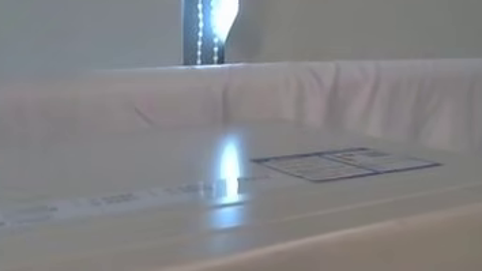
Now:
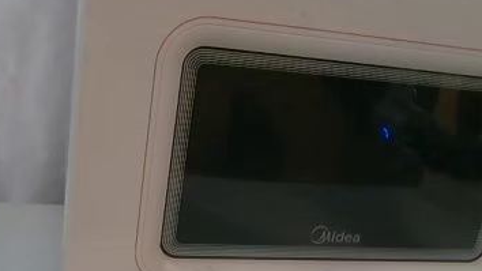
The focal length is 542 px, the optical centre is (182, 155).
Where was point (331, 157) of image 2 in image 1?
out of view
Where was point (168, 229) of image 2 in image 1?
out of view
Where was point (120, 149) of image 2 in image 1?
out of view
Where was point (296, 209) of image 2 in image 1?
out of view
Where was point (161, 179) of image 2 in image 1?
out of view
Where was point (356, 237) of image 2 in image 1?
out of view
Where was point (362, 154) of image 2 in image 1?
out of view
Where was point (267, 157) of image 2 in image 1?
out of view
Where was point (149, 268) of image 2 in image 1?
out of view
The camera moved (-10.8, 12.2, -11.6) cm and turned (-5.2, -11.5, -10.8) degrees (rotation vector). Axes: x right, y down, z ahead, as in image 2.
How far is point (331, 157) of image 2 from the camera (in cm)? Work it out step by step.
Same point in image 1: out of view, so can't triangulate
Estimated depth ~ 32.3 cm
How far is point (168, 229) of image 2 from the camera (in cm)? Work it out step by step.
Same point in image 1: out of view, so can't triangulate
Estimated depth ~ 31.2 cm
